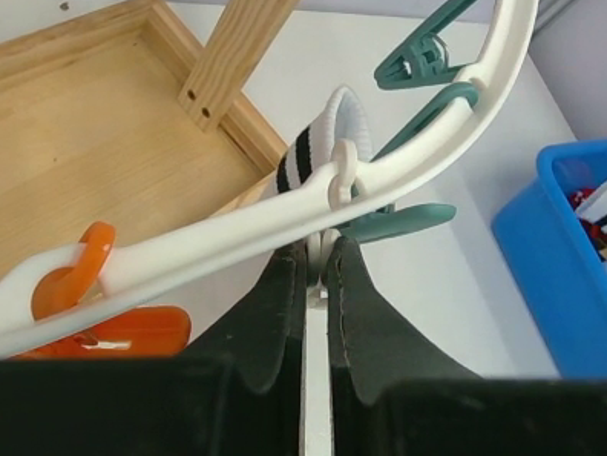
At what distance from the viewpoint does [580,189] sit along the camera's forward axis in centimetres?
78.8

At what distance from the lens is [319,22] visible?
758 mm

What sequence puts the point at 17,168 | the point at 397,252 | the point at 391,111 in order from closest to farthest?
the point at 17,168
the point at 397,252
the point at 391,111

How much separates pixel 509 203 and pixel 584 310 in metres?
0.145

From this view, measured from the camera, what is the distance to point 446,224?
0.706 metres

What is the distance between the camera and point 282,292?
108 mm

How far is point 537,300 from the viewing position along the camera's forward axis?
69.1 centimetres

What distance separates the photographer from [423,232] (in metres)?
0.684

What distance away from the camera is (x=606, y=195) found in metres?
0.634

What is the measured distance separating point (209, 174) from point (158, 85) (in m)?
0.109

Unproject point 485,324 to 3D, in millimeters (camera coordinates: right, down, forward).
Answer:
(201, 106, 668)

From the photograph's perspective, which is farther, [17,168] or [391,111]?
[391,111]

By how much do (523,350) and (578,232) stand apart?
0.503 feet

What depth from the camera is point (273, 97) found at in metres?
0.669

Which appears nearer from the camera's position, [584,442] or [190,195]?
[584,442]

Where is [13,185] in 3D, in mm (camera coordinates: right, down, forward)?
(-240, -36, 495)

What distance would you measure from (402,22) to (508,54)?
70.5 centimetres

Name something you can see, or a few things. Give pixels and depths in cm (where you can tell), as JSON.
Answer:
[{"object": "teal clip", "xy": [423, 220]}, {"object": "orange clip", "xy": [100, 323], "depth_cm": 11.6}]
